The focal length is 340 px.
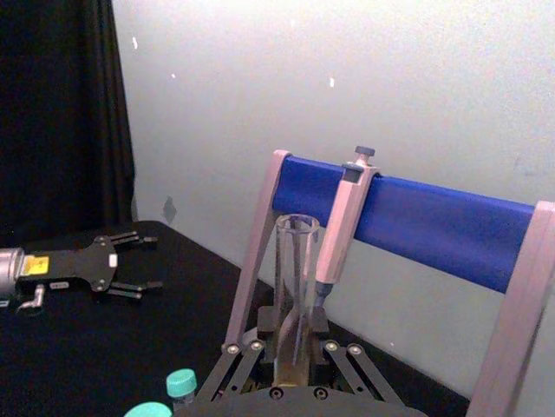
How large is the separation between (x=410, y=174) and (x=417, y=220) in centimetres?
13.5

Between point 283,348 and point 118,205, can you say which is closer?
point 283,348

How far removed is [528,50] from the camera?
12.45 inches

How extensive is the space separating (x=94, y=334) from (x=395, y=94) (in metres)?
0.516

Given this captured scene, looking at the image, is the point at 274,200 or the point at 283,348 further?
the point at 274,200

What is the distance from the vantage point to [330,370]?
13.2cm

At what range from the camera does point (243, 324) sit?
447 mm

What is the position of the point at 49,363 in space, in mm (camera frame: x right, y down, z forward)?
(-283, 194, 424)

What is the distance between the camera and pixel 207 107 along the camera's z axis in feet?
2.259

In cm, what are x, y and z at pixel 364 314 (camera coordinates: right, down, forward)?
(13.1, 15.6, 50.2)

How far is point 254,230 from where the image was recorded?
1.413 ft

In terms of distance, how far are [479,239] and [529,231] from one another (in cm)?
3.4

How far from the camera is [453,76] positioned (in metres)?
0.363

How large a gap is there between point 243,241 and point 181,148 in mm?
276

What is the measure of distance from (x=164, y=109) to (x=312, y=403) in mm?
818

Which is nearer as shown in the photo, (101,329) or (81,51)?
(101,329)

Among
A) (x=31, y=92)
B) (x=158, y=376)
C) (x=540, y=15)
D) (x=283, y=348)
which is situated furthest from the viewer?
(x=31, y=92)

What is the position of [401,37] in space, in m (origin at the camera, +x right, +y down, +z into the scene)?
(0.147, -0.199, 0.395)

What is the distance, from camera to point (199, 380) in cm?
41.5

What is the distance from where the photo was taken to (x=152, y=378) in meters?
0.413

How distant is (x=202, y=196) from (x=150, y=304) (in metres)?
0.280

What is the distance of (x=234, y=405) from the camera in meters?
0.095

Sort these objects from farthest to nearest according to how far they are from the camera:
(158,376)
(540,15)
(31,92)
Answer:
(31,92) → (158,376) → (540,15)
